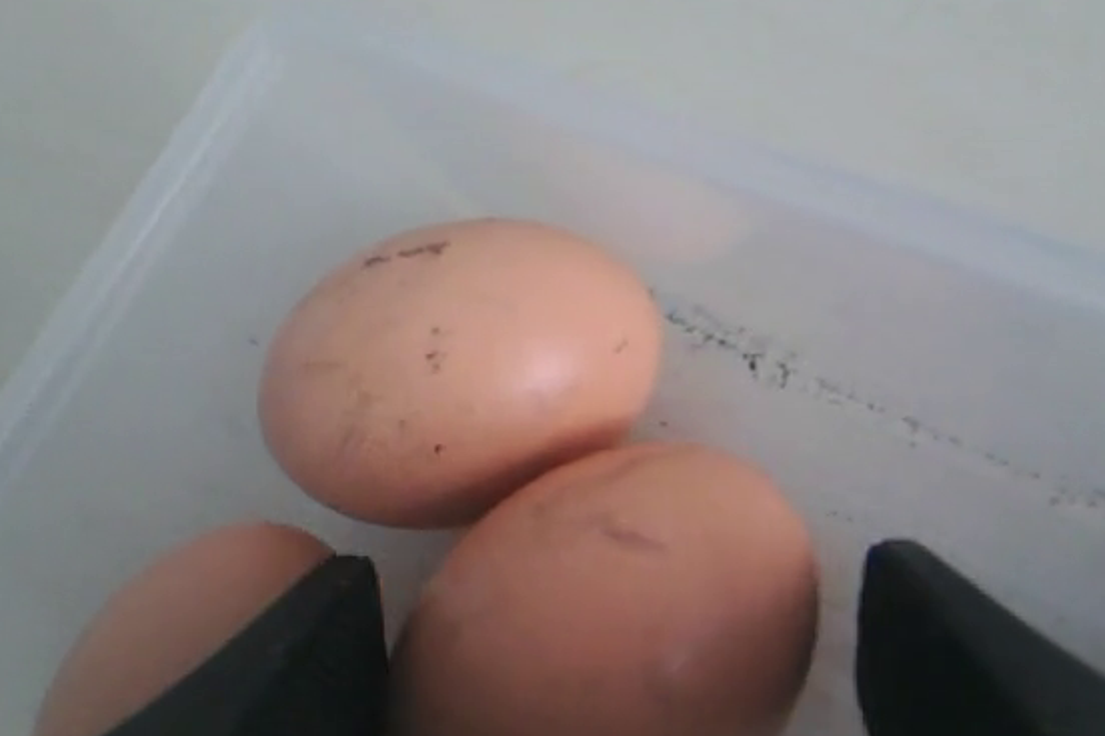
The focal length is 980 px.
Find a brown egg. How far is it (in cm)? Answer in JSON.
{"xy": [601, 661], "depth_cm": 9.8}
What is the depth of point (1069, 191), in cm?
14.9
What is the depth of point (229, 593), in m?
0.12
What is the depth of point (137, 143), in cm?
22.3
